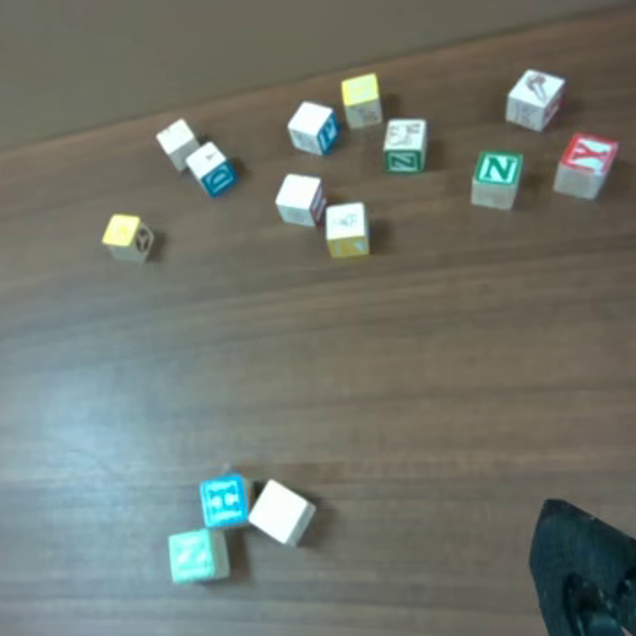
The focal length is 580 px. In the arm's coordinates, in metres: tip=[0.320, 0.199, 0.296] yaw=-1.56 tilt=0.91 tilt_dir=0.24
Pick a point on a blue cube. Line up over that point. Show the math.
Blue cube: at (228, 492)
Where the gripper would land: (393, 578)
Offset right in the image: about -0.101 m
Offset up in the image: about 0.053 m
Image right, in the arm's axes = (cos(yaw), sin(yaw)) = (cos(-1.56), sin(-1.56)) = (0.011, -1.000)
Image up, in the arm's axes = (-sin(yaw), cos(yaw)) = (1.000, 0.011)
Move = offset right * image right + offset up * image up = -0.101 * (0.011, -1.000) + 0.053 * (1.000, 0.011) = (0.052, 0.102) m
Target = tip + move = (0.320, 0.199) + (0.052, 0.102) = (0.372, 0.301) m
Length of the move = sqrt(0.052^2 + 0.102^2) = 0.114 m
Lined up before moving (within 0.02 m)? 0.114 >= 0.02, so no
